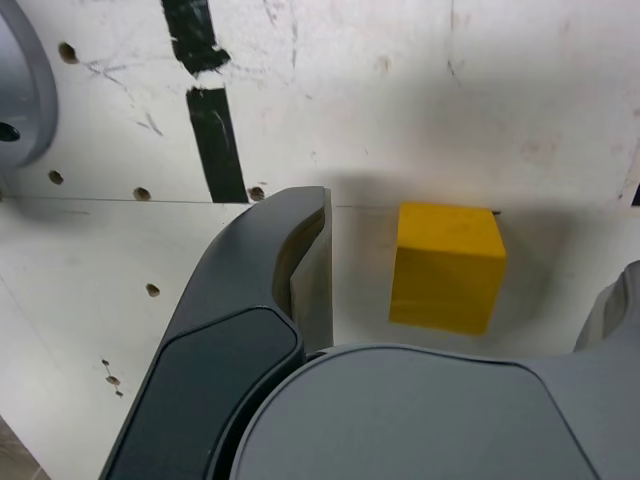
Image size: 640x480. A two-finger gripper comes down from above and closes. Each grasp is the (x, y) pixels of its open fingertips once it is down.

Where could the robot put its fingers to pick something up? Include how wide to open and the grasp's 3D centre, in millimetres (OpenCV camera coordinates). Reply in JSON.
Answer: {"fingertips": [[369, 240], [509, 257]], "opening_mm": 60, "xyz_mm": [53, 4, 171]}

